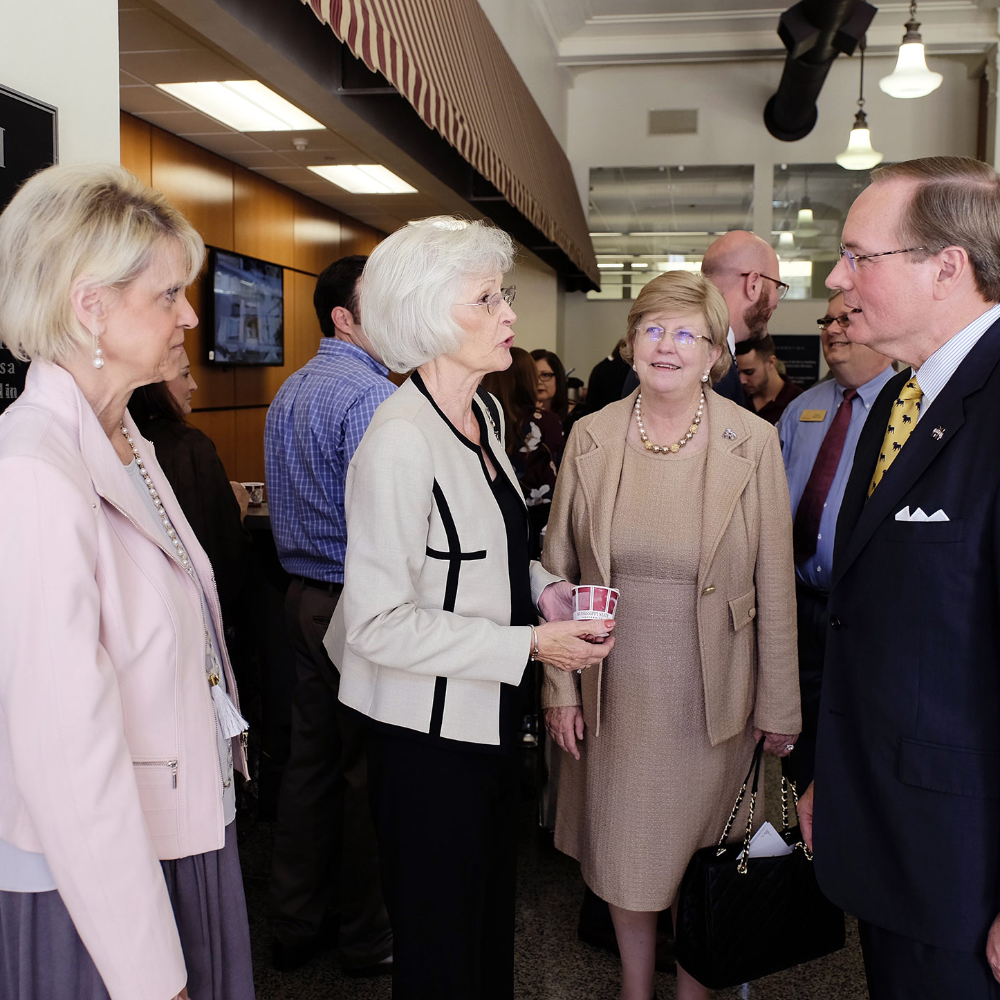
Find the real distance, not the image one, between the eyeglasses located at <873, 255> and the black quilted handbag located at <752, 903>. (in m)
about 0.98 m
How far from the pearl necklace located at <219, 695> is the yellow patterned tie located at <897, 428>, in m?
about 0.93 m
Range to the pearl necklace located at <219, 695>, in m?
about 1.33 m
